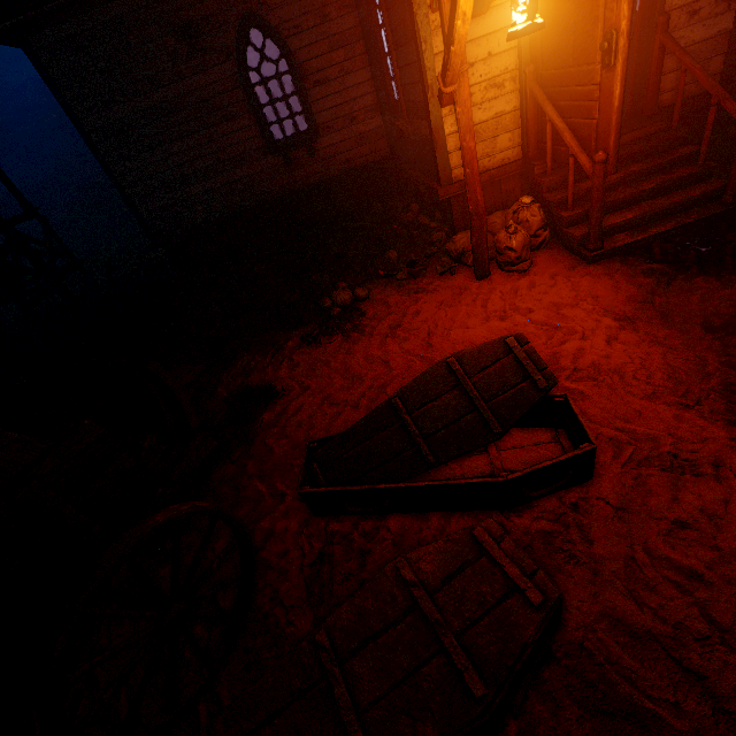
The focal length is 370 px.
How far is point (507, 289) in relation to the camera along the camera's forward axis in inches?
178

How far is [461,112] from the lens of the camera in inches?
149

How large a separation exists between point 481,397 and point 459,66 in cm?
306

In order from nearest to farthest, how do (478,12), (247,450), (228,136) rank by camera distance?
(247,450) → (478,12) → (228,136)

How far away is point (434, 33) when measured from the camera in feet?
14.1

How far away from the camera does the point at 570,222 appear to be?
4590mm

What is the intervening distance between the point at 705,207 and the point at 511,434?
13.4 ft

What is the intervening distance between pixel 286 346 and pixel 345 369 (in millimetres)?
1174

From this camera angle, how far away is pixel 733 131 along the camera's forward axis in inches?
225

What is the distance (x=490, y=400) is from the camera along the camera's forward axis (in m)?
2.69

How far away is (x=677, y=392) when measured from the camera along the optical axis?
274cm

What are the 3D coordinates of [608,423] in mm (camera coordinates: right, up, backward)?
(1795, -416, -2742)

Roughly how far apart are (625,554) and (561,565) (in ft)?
1.14

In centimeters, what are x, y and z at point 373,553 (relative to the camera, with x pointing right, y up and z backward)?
(3, -126, -249)

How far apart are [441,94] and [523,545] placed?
4148mm

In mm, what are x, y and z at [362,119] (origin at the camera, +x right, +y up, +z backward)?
(-112, 5412, -8000)

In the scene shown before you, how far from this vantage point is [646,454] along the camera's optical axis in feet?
8.11

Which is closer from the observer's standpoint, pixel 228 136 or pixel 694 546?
pixel 694 546

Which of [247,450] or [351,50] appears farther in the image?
[351,50]

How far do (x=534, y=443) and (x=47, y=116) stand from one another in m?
47.2

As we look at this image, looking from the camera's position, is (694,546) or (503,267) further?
(503,267)

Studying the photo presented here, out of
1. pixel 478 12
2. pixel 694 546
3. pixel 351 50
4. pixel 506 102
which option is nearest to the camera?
pixel 694 546

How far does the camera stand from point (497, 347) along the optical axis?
2748 mm
